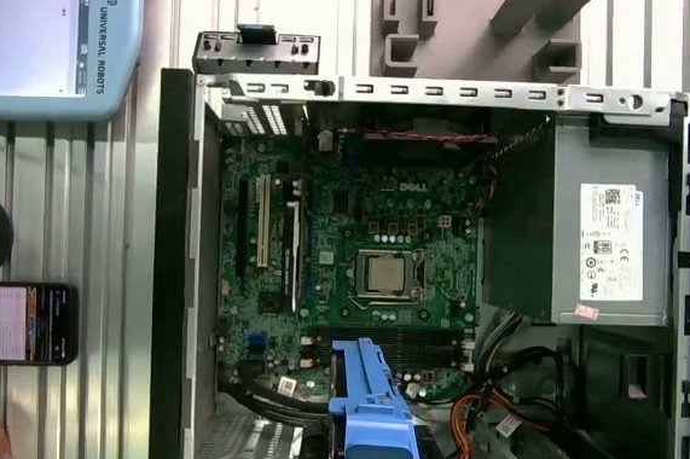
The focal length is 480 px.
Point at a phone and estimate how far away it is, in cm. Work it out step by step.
Pixel: (21, 324)
Edges: (15, 283), (15, 364)
Size in pixels = 364 − 283 = 81 px
Real size ≈ 7.8 cm
Depth = focal length × real size / size in pixels = 480 × 7.8 / 81 = 46.2 cm
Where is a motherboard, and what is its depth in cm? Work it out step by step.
Pixel: (348, 243)
Edges: (220, 266), (476, 272)
Size in pixels = √((476 − 220)² + (272 − 266)²) = 256 px
Real size ≈ 24.4 cm
Depth = focal length × real size / size in pixels = 480 × 24.4 / 256 = 45.8 cm
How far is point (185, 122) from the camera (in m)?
0.300
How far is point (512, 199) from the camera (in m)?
0.391
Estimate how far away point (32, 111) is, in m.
0.434
